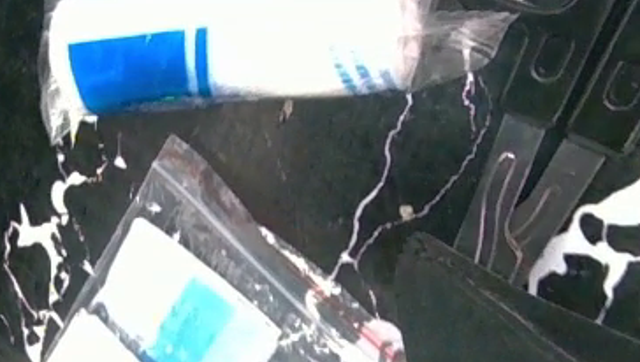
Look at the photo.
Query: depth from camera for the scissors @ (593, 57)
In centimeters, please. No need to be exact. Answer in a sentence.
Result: The scissors @ (593, 57) is at a depth of 15 cm.
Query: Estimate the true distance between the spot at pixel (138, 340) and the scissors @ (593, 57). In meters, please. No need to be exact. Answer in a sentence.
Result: As the crow flies, the spot at pixel (138, 340) to the scissors @ (593, 57) is 0.14 m.
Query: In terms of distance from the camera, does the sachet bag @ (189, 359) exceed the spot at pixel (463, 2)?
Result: yes
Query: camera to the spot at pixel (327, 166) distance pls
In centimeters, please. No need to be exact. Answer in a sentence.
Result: Measured from the camera, the spot at pixel (327, 166) is 18 cm away.
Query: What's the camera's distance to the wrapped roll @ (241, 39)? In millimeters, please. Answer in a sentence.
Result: The z-distance from the camera to the wrapped roll @ (241, 39) is 152 mm.
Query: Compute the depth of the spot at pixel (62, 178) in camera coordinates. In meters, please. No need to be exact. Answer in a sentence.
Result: The depth of the spot at pixel (62, 178) is 0.22 m.
